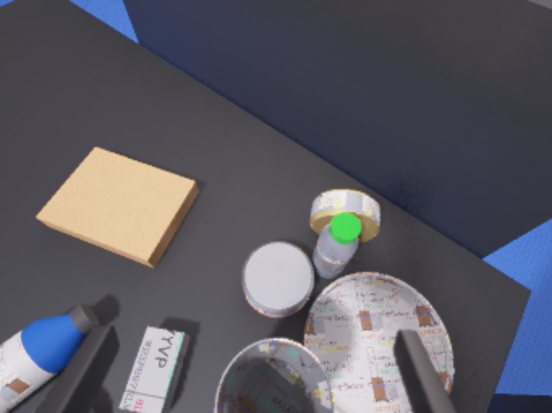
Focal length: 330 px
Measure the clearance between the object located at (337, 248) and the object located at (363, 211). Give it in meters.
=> 0.008
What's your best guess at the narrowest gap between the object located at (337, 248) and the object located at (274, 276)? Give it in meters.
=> 0.007
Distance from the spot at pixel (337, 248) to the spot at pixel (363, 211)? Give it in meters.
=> 0.060
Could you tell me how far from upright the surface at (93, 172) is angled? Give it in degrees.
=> 90
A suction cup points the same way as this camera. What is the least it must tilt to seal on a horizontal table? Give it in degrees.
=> 28
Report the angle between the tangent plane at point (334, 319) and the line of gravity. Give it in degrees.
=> 90
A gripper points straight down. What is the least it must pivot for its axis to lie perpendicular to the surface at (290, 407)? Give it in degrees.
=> 0
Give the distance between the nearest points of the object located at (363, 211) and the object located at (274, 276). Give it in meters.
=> 0.033
